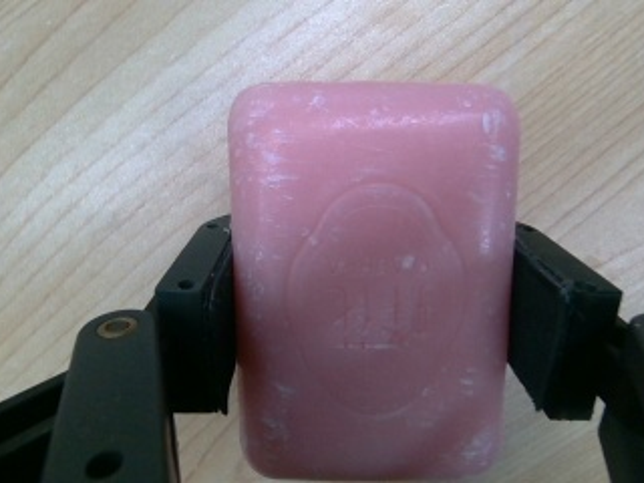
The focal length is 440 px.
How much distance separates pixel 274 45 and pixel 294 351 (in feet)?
0.260

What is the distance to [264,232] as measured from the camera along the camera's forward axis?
0.226 feet

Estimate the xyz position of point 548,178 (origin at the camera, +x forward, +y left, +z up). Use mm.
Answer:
(115, -60, 17)

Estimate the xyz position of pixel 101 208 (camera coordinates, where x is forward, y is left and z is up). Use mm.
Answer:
(116, 59, 9)

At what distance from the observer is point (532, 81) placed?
0.367 ft

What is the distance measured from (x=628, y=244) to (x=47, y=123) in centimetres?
15.8

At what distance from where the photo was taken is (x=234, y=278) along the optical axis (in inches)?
2.95

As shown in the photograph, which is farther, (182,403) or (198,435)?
(198,435)

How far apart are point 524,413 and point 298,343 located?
8.7 centimetres

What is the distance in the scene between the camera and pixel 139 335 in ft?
0.208

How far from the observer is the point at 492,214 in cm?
7.0

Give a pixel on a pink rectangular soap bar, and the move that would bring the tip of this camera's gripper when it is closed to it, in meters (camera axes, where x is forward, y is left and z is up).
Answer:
(373,276), offset (-0.042, 0.001, -0.004)

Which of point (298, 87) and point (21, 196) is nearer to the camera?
point (298, 87)

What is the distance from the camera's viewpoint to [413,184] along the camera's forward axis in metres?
0.067

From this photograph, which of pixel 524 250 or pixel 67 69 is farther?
pixel 67 69

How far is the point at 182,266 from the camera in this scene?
0.238 feet

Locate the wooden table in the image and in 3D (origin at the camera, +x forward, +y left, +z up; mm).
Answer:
(35, 129), at (114, 76, 30)

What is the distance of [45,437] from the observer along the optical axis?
60 mm

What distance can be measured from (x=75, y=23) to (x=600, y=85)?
136 mm
